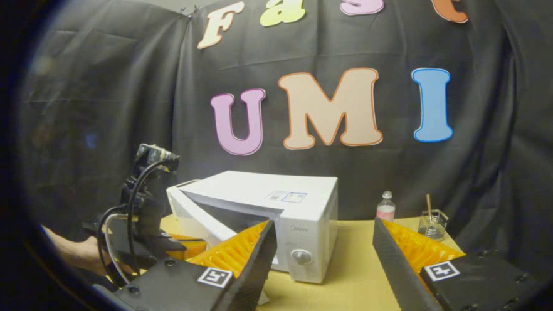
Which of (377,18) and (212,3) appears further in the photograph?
(212,3)

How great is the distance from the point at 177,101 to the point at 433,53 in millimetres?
1233

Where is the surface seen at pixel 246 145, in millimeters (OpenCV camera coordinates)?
(-128, -46, 827)

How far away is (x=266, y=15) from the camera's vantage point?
27.74 inches

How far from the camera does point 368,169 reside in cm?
64.6

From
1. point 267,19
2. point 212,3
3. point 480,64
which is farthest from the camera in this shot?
point 212,3

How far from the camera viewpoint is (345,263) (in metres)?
0.465

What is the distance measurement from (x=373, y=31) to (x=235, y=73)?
0.608m

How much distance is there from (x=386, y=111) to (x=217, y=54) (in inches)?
31.83

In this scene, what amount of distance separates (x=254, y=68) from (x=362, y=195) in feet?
2.340

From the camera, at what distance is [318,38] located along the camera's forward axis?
636mm

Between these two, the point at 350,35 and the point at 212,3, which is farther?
the point at 212,3

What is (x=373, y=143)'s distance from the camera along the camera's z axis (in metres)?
0.625

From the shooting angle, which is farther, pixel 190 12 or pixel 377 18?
pixel 190 12

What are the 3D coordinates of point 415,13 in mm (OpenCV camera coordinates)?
(511, -642, 449)

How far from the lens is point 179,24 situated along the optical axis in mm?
894

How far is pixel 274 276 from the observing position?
0.451m

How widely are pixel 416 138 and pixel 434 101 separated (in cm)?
16.9

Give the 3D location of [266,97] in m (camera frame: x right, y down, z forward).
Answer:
(-0.047, -0.255, 0.758)

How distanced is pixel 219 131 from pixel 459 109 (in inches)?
38.73

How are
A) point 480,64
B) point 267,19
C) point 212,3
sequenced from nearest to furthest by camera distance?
point 480,64 → point 267,19 → point 212,3

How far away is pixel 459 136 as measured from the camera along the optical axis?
0.486 metres

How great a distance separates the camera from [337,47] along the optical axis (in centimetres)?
61.4
